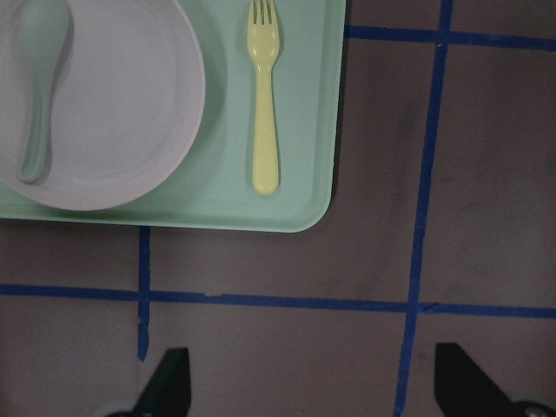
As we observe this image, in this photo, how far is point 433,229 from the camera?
1.170ft

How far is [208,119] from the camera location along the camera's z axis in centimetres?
33.7

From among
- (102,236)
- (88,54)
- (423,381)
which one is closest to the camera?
(88,54)

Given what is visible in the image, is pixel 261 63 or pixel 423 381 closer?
pixel 261 63

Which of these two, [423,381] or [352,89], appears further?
[423,381]

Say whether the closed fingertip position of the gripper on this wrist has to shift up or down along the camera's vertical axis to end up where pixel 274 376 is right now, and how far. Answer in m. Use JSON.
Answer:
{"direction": "down", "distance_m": 0.097}

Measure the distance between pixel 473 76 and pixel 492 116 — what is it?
0.038 metres

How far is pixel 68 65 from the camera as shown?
32.4cm

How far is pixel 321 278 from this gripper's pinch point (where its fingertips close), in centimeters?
20.2

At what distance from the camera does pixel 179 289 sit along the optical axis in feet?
1.181

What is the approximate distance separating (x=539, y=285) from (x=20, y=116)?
475 millimetres

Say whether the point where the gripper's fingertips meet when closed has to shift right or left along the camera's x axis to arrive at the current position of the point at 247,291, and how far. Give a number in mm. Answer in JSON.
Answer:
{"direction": "left", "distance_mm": 41}

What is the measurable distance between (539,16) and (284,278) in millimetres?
307

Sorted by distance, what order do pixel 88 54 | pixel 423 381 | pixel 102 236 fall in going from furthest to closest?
pixel 423 381, pixel 102 236, pixel 88 54

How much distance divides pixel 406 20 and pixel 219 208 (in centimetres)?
22.0

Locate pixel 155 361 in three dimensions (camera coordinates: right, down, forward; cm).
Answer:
(-11.4, 13.9, 36.9)

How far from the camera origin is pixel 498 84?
1.114 feet

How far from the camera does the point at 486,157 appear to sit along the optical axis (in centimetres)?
34.8

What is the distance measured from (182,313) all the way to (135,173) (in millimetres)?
131

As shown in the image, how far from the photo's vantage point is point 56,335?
14.31 inches

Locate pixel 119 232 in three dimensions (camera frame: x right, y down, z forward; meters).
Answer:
(-0.139, 0.020, 0.352)

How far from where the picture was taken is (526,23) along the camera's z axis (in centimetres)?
33.3

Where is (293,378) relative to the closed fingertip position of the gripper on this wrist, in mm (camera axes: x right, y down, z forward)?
(1, 99, 214)

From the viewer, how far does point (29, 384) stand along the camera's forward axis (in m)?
0.370

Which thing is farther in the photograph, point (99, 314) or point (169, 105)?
point (99, 314)

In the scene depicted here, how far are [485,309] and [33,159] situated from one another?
41.7cm

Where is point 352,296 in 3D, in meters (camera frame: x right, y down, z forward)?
(0.066, 0.078, 0.364)
